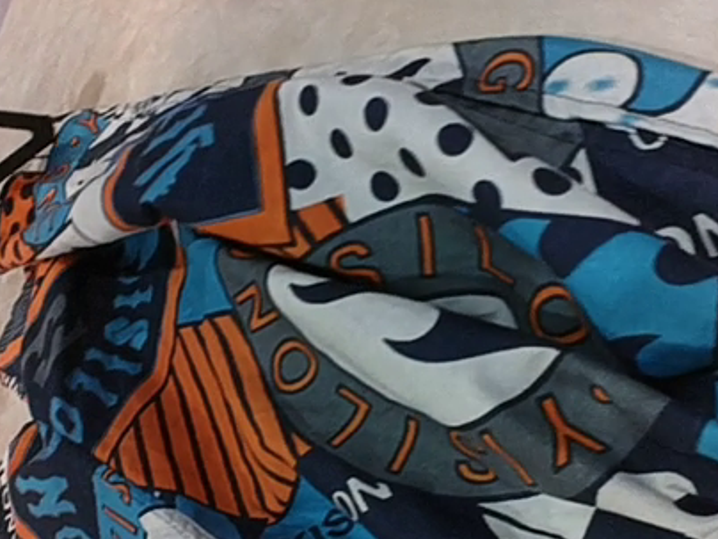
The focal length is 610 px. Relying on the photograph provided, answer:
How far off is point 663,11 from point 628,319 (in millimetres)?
113

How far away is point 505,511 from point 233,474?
4.11 inches

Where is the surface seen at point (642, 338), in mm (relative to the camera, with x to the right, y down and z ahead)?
(66, 16, 131)

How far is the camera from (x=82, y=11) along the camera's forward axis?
456 mm

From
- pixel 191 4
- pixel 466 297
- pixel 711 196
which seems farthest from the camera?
pixel 191 4

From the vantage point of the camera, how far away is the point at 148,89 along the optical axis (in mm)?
351

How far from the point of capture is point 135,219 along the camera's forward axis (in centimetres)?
21.9

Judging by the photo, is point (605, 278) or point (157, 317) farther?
point (157, 317)

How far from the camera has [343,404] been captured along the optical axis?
18.6 cm

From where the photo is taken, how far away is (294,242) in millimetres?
193

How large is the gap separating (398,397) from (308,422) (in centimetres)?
4.0

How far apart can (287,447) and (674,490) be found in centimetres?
12.5

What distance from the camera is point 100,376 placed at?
25.8 cm

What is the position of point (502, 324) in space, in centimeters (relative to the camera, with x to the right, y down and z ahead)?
(3.8, 1.4, 15.7)

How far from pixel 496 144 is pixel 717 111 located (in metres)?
0.061

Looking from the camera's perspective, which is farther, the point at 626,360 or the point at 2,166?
the point at 2,166

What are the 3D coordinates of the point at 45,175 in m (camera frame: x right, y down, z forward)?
(-0.196, -0.061, 0.343)

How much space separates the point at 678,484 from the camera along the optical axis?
119 mm

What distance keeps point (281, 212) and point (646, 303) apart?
0.371 ft

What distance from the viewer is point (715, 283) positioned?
0.117m

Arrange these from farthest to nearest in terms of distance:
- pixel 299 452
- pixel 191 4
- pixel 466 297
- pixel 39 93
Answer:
pixel 39 93, pixel 191 4, pixel 299 452, pixel 466 297

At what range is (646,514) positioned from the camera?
122 millimetres

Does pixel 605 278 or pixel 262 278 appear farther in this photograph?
pixel 262 278
